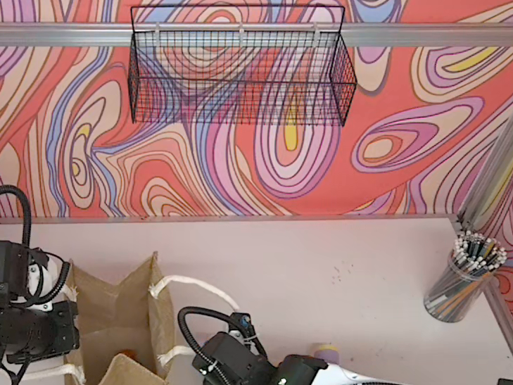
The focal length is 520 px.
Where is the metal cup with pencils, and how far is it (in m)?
(473, 259), 0.920 m
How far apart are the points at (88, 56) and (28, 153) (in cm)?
27.3
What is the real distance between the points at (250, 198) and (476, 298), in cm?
52.6
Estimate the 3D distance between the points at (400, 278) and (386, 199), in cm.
21.8
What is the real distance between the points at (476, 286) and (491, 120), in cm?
36.8
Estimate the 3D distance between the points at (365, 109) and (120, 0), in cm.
51.1
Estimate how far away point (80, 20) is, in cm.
90.9
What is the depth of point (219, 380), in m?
0.628
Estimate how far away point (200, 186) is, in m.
1.197
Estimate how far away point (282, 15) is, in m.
0.912
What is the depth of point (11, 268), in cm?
58.7
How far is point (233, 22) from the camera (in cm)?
92.2
